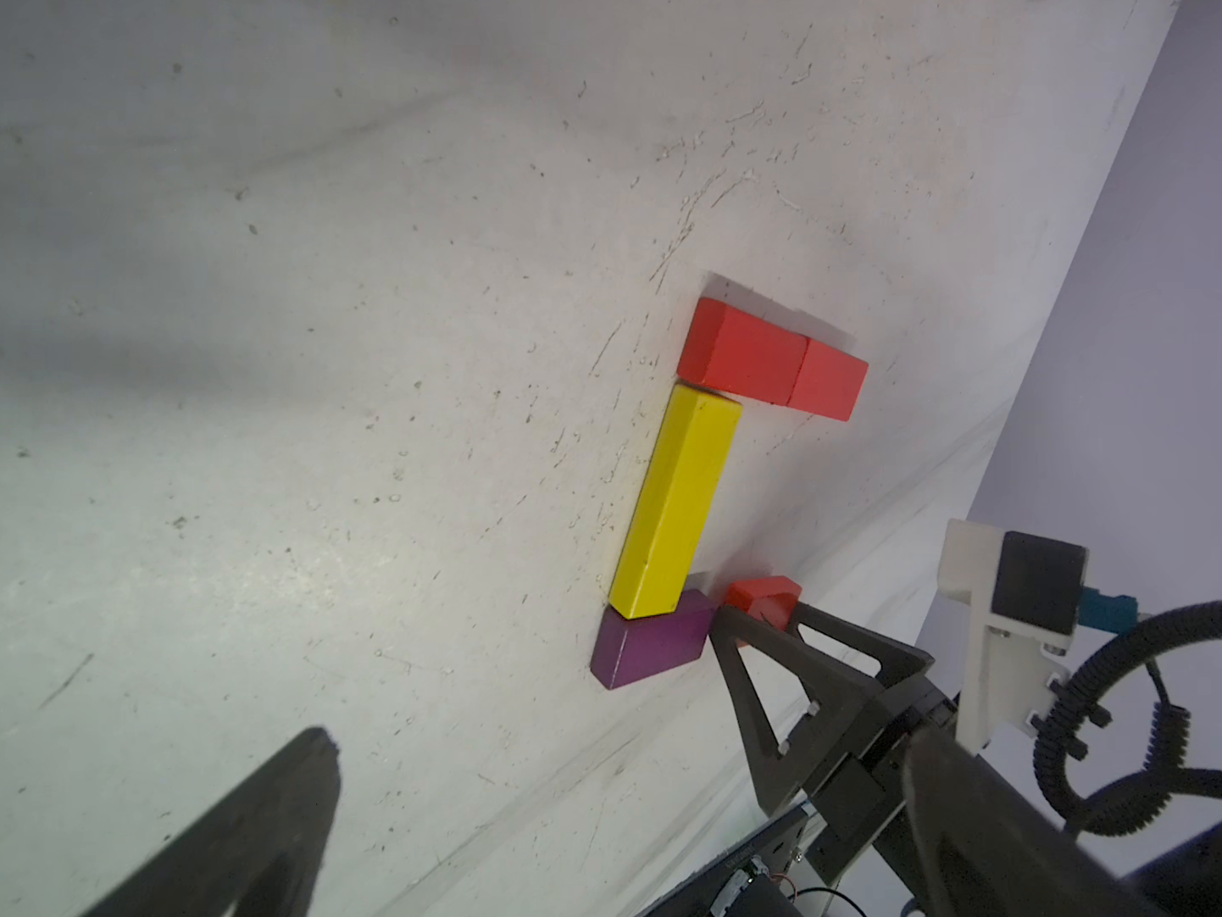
How far does the yellow block near (701, 418) extend at its longest?

About 8.9 centimetres

What's the depth to the yellow block near (701, 418)?

About 21.6 centimetres

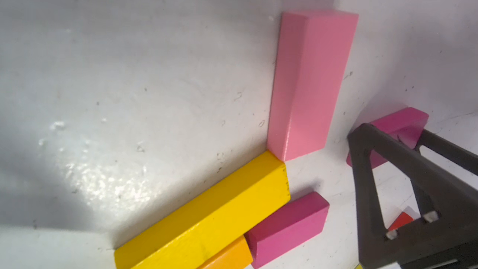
What's the depth to the magenta block near (405, 124)?

About 17.3 centimetres

